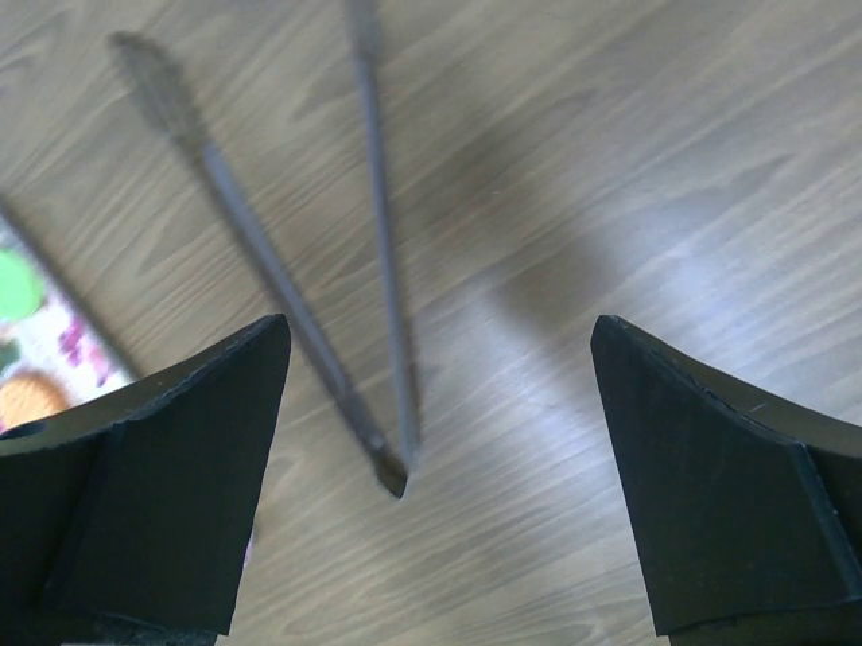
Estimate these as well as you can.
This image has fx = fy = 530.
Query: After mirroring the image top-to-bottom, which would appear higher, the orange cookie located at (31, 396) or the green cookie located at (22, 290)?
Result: The orange cookie.
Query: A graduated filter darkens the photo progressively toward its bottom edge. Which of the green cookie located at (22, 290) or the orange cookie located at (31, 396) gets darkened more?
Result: The orange cookie.
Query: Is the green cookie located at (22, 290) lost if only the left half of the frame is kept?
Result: No.
